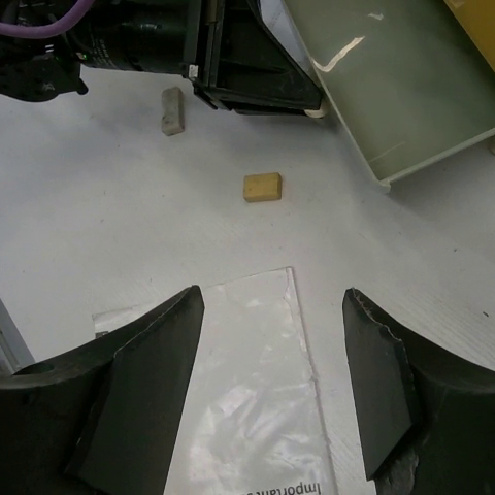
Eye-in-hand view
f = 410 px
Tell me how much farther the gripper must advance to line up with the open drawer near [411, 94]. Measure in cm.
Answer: 24.4 centimetres
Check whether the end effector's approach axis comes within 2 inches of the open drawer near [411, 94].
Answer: No
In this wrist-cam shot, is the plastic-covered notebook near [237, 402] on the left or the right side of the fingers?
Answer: Left
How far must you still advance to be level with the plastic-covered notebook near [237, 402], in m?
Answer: 0.024 metres
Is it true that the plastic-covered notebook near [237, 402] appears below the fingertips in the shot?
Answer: Yes
